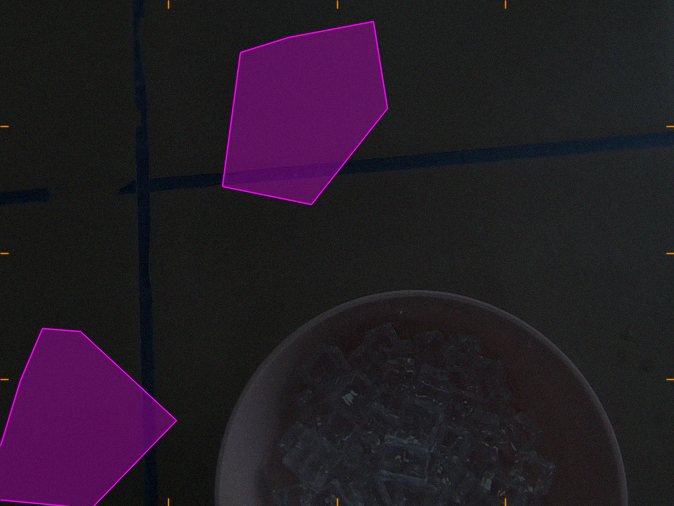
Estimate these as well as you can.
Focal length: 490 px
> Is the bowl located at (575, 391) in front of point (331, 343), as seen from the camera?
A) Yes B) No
A
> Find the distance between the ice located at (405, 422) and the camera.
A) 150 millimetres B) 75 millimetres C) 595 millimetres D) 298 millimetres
D
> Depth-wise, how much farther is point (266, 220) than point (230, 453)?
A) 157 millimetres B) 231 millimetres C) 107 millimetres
C
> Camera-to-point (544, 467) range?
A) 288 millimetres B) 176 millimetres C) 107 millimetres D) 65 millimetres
A
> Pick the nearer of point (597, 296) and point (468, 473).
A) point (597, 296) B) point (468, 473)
B
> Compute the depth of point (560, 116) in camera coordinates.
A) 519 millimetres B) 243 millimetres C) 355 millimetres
C
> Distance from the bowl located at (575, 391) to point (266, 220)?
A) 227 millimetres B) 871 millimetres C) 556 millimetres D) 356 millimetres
A
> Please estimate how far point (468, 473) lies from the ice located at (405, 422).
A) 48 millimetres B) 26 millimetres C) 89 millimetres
A
